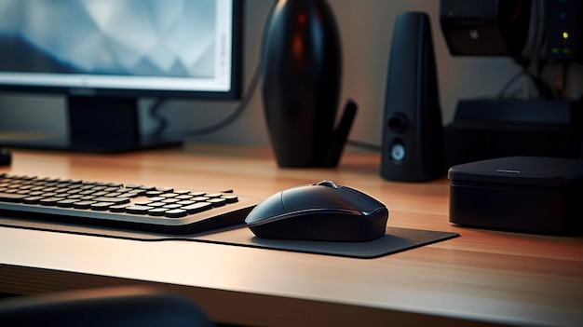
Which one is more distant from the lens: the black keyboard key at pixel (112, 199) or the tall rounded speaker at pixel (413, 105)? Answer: tall rounded speaker
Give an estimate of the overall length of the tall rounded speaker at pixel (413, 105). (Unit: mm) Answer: 176
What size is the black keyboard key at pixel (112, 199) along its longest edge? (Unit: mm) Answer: 31
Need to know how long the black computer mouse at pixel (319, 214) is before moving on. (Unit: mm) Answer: 109
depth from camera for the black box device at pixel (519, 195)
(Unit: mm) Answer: 1140
